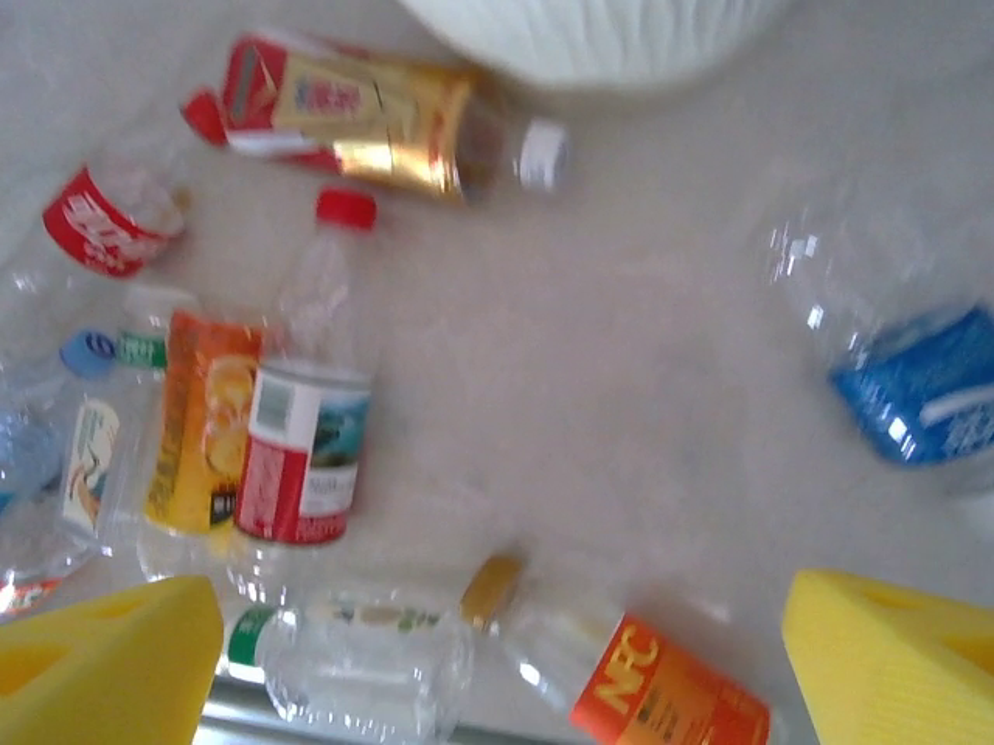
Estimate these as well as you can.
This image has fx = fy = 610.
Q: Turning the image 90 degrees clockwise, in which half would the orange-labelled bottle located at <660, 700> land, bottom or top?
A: Bottom
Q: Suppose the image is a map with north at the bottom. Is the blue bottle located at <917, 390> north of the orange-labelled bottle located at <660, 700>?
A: No
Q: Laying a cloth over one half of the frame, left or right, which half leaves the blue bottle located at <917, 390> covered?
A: Right
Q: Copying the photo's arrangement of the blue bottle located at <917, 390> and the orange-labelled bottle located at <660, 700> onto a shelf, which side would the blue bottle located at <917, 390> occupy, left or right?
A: Right
